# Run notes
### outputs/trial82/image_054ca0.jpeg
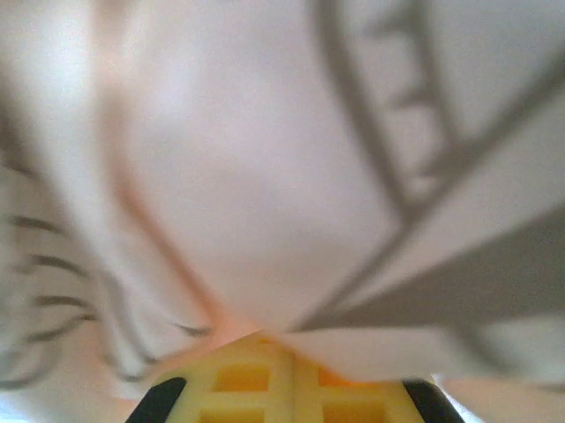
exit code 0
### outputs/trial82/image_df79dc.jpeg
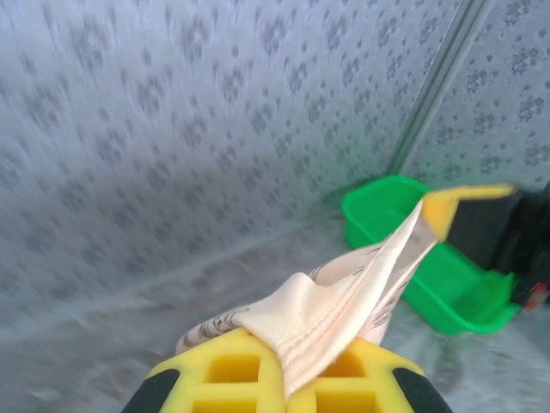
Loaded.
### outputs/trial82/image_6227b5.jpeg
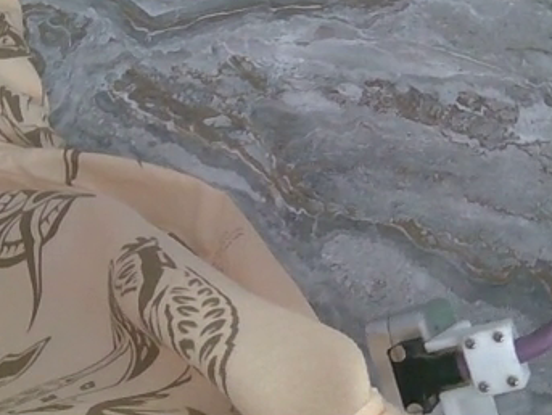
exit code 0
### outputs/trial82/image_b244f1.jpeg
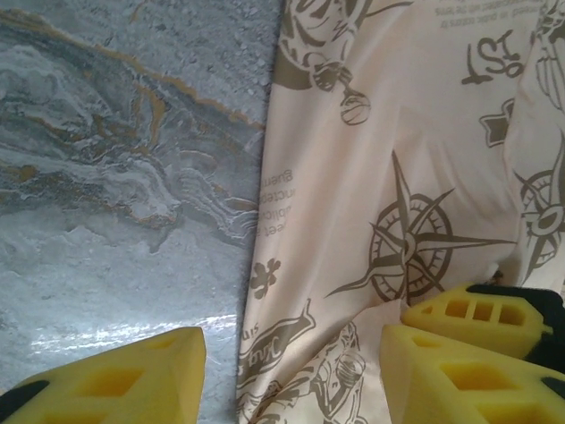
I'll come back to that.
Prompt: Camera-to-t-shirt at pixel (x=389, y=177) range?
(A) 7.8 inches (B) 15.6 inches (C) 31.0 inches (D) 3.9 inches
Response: (A)

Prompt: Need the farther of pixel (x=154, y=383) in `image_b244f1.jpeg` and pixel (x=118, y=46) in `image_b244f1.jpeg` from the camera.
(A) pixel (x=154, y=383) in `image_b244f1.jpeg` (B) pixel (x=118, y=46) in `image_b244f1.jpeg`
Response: (B)

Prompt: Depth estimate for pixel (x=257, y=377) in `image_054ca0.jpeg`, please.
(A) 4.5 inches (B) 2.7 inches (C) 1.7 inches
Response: (B)

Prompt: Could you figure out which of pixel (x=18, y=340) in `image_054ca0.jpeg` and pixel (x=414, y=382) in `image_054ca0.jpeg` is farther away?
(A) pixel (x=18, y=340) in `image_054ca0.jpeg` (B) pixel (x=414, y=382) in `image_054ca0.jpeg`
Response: (A)

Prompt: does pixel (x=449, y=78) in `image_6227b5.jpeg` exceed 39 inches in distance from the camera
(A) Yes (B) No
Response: (B)

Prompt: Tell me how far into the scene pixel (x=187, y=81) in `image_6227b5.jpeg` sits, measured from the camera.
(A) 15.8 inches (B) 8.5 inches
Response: (A)

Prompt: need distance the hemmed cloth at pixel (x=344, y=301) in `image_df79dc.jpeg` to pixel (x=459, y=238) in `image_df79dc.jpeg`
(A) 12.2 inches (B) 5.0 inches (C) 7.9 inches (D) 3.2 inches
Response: (C)

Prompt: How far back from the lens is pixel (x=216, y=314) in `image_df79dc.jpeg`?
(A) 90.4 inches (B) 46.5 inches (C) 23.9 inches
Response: (C)

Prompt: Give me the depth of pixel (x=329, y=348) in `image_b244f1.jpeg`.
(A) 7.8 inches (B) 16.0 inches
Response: (A)

